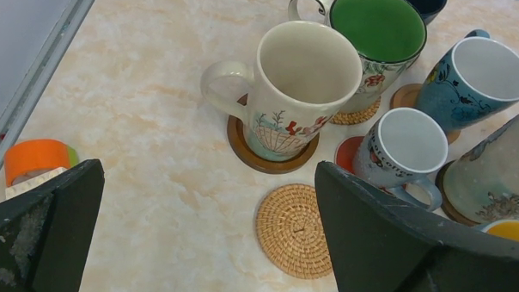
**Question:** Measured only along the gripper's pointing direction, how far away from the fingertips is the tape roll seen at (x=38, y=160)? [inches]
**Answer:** 5 inches.

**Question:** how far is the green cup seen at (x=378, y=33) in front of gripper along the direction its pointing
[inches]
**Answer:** 11 inches.

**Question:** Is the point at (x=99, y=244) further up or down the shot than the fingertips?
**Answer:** Down.

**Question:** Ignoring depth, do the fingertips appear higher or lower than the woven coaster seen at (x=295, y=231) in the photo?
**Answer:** Higher.

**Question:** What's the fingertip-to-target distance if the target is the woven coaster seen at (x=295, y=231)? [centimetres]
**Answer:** 28 centimetres.

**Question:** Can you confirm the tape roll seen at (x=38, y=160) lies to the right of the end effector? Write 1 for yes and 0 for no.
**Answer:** 0

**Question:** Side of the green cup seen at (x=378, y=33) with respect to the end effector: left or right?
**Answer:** Right.

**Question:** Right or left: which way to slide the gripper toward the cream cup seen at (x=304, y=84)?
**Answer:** Right.

